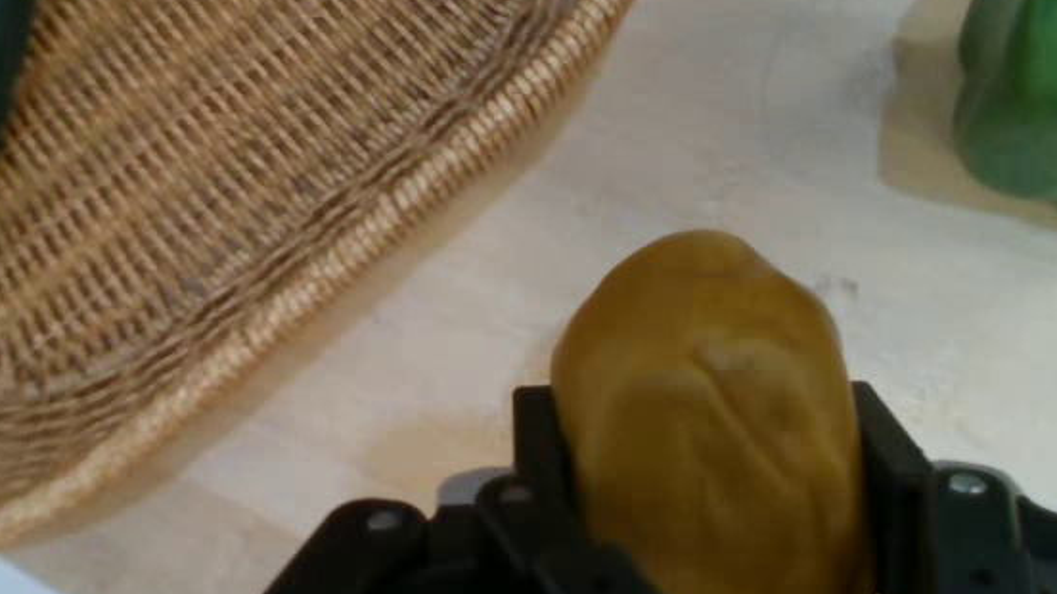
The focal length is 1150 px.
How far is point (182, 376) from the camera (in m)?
0.262
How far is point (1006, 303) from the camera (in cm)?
31.0
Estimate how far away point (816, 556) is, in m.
0.148
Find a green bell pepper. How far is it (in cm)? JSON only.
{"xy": [1025, 41], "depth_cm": 24.5}
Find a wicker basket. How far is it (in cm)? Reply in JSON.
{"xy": [314, 2], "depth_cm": 34.7}
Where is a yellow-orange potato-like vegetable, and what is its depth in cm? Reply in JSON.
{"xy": [697, 370], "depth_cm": 15.6}
